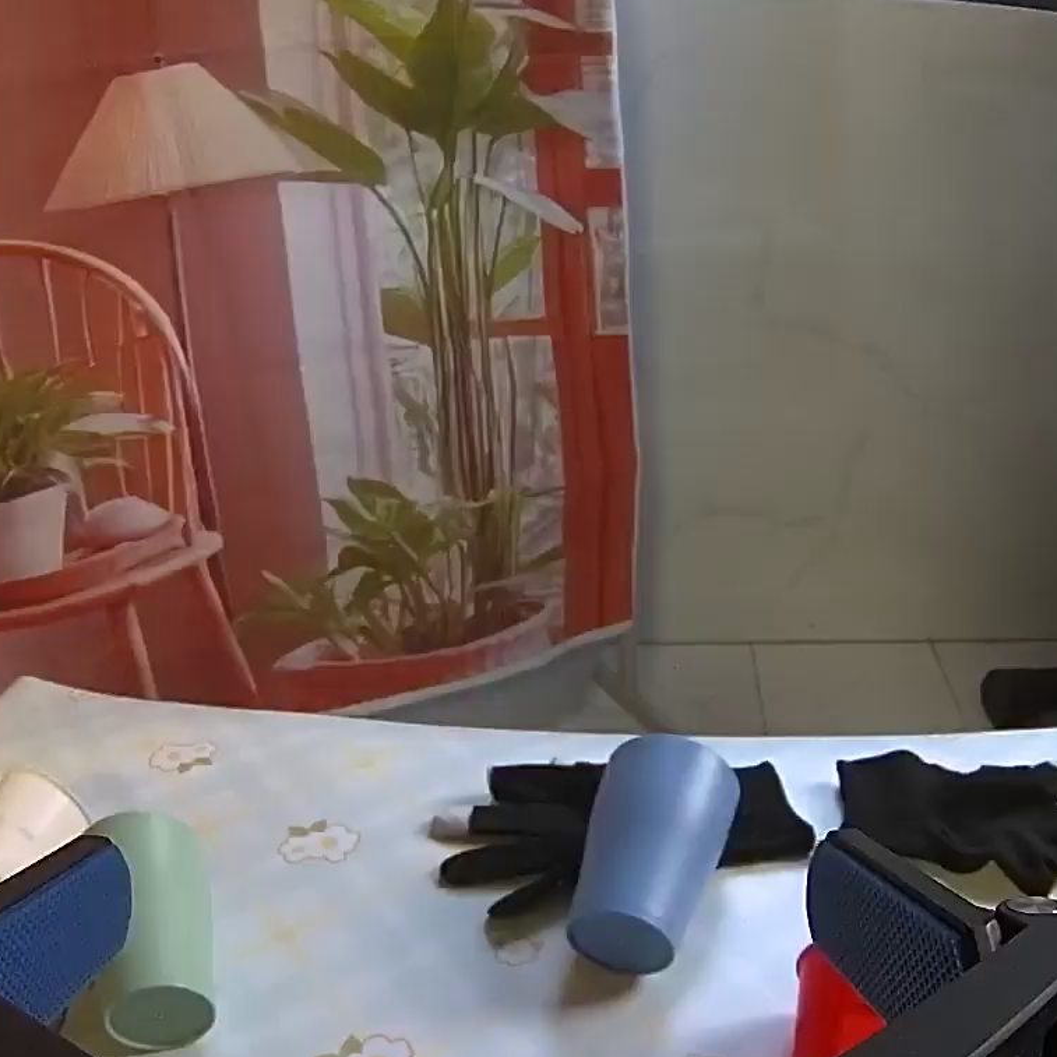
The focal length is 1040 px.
(1) Suppose the photo is turned upside down. Does the blue cup @ column 668, row 795 end up nearer the bottom than the green cup @ column 155, row 990?
Solution: yes
(2) If the robot visits the green cup @ column 155, row 990 first and then the blue cup @ column 668, row 795, which way does it travel between them, right or left?
Solution: right
(3) Suppose the blue cup @ column 668, row 795 is dragged straight away from the green cup @ column 155, row 990. Which way does it move in the camera's view, left or right?
Solution: right
